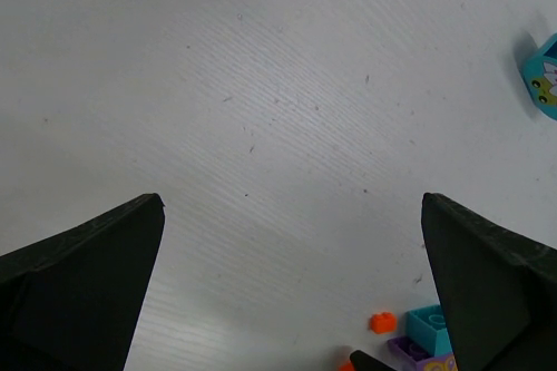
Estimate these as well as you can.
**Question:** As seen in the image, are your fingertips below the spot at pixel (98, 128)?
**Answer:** Yes.

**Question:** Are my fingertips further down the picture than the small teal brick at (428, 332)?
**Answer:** No.

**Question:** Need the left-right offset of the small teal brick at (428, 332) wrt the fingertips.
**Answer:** 9.1 centimeters to the right.

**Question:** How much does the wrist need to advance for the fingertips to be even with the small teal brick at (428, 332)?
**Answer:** 1.2 centimeters more.

